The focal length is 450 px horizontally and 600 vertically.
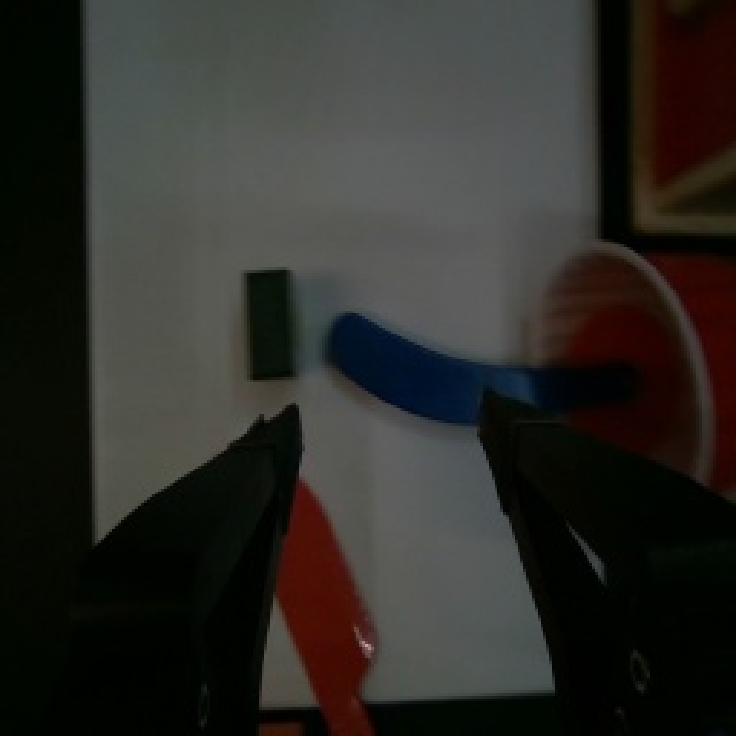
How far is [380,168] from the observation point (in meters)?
0.234

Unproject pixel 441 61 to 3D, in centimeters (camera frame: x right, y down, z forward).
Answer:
(3.7, -12.1, 23.4)

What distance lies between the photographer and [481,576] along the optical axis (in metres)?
0.243

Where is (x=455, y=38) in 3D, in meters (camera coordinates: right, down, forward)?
(0.045, -0.130, 0.235)

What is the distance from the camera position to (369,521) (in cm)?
23.9

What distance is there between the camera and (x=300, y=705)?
0.782 feet

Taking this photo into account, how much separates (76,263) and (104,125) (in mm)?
54

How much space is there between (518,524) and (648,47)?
22.7 centimetres

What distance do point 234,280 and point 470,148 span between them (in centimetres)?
13.4

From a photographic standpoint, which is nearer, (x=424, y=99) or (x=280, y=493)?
(x=280, y=493)

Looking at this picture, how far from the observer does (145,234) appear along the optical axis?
22.8 centimetres

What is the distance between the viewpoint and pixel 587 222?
241mm

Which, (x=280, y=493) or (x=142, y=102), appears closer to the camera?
(x=280, y=493)

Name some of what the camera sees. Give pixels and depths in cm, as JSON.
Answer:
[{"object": "blue knife", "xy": [435, 369], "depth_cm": 22.9}]

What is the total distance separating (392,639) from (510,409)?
156 millimetres

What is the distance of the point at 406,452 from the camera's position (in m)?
0.239

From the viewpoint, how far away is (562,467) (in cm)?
9.5

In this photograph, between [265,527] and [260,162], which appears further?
[260,162]
